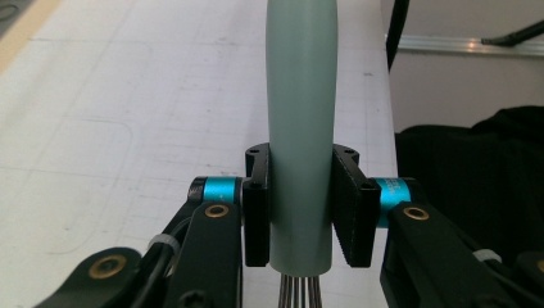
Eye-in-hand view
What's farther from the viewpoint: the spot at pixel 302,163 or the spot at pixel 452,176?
Of the pair the spot at pixel 302,163 and the spot at pixel 452,176, the one farther out is the spot at pixel 452,176.

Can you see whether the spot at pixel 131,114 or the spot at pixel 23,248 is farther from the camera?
Between the spot at pixel 131,114 and the spot at pixel 23,248, the one lying at greater depth is the spot at pixel 131,114.

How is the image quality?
The photo is a little soft and grainy, but the main subject is easy to make out.

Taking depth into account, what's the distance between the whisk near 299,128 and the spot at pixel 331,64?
distance from the whisk near 299,128 to the spot at pixel 331,64 is roughly 0.022m

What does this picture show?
A black robotic gripper with blue accents holds a grey-green handle with metal wires at its end, above a pale surface marked with faint lines.

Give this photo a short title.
Gripper holding a whisk handle

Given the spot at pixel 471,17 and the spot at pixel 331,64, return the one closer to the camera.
In the depth comparison of the spot at pixel 471,17 and the spot at pixel 331,64, the closer one is the spot at pixel 331,64.

